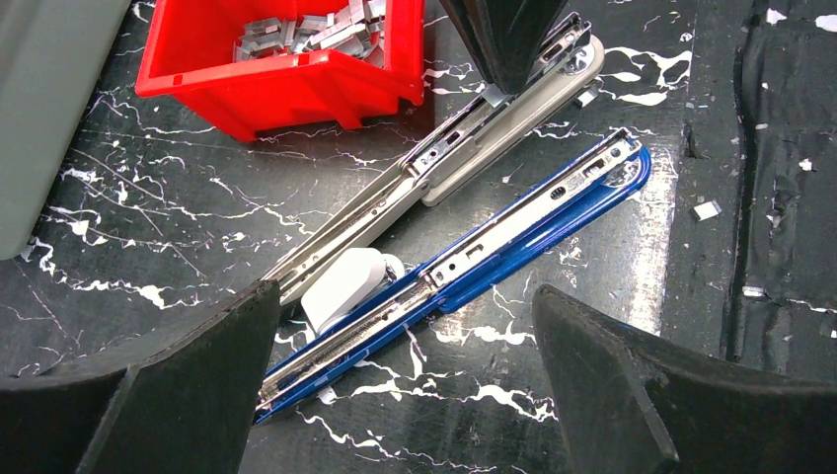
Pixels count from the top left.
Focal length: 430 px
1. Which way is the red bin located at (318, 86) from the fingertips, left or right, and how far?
5.4 centimeters to the left.
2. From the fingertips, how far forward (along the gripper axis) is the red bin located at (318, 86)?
15.7 centimeters.
